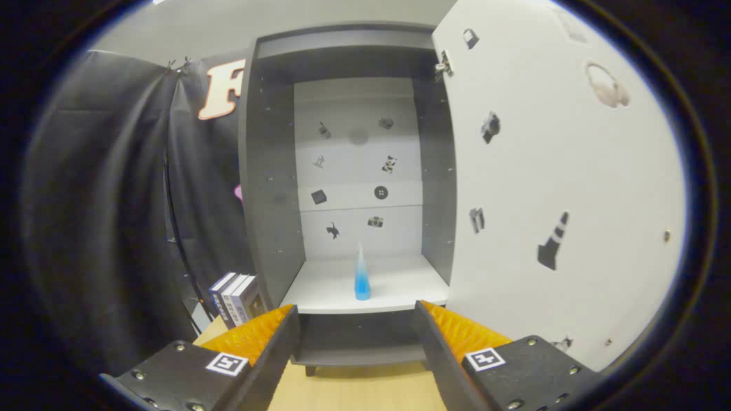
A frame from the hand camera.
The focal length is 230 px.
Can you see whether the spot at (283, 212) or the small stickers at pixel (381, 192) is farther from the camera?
The small stickers at pixel (381, 192).
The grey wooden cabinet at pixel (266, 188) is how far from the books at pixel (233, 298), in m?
0.397 metres.
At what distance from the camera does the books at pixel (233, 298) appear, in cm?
50.6 centimetres.
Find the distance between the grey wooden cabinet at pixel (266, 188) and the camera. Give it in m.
0.385 metres.
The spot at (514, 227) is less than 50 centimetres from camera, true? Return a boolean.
True
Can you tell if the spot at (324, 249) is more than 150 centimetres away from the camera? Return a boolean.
False
